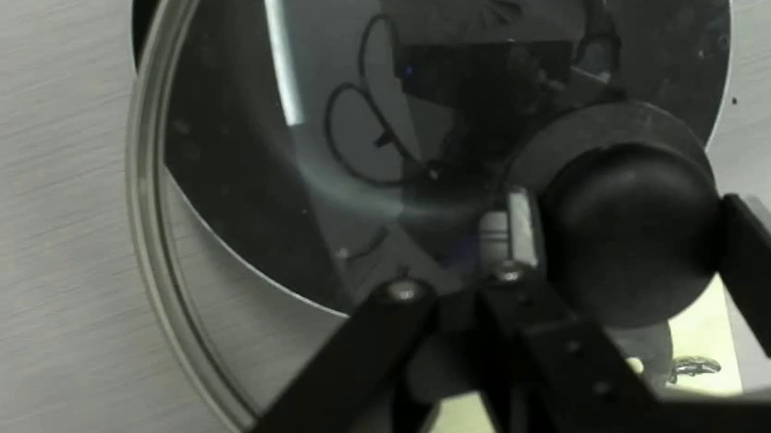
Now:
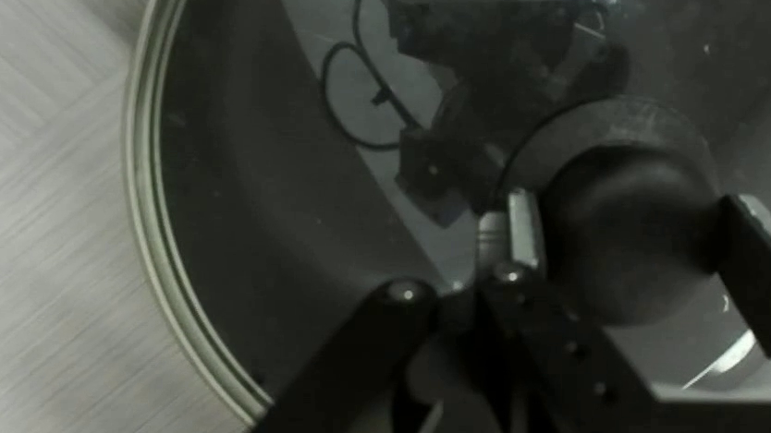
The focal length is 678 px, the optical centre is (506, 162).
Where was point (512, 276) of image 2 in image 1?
on the gripper
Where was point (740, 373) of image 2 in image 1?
hidden
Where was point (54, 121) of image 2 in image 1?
out of view
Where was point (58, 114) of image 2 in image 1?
out of view
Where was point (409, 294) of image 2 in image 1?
on the gripper
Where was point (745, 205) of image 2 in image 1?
on the gripper
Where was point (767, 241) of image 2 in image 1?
on the gripper
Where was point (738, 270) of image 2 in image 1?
on the gripper
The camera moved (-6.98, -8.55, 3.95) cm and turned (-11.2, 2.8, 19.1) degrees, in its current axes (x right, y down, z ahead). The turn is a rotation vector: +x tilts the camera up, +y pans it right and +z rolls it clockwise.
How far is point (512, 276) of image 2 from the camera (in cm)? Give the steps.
Same point in image 1: it moves with the camera, so can't triangulate
Depth ≈ 12.4 cm
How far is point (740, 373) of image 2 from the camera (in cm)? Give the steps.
Same point in image 1: hidden, so can't triangulate
Depth ≈ 22.8 cm
